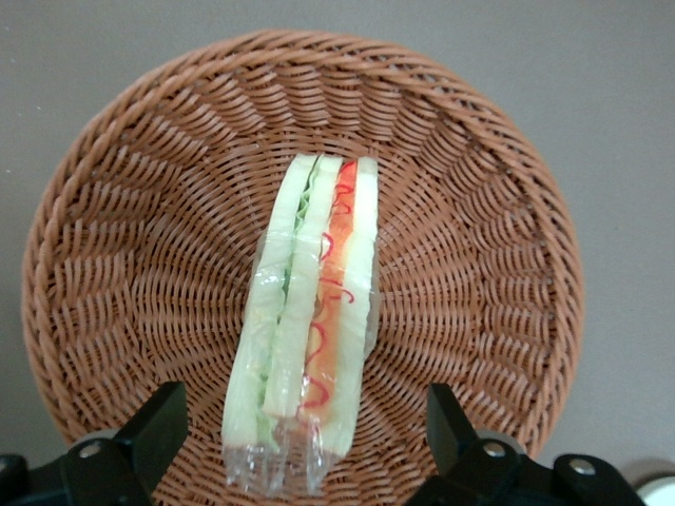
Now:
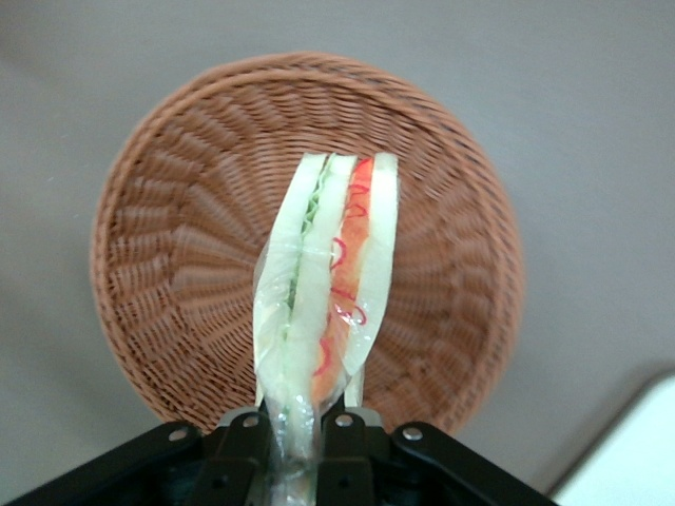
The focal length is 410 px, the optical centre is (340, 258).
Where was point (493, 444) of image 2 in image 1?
out of view
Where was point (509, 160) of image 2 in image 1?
hidden
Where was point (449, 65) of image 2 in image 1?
[524, 105]
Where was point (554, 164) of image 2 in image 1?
[604, 239]
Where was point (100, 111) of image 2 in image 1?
[76, 41]
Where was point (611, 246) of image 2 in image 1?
[639, 335]
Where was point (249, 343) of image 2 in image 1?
[221, 378]
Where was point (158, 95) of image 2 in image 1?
[164, 43]
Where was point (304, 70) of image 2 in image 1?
[386, 66]
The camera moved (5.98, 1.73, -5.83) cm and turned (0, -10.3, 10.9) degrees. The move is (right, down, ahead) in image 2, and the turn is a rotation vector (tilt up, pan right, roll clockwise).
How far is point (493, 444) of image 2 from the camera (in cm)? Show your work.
Same point in image 1: out of view, so can't triangulate
Depth ~ 32.9 cm
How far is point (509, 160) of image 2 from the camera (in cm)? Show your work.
Same point in image 1: hidden, so can't triangulate
Depth ~ 29.2 cm
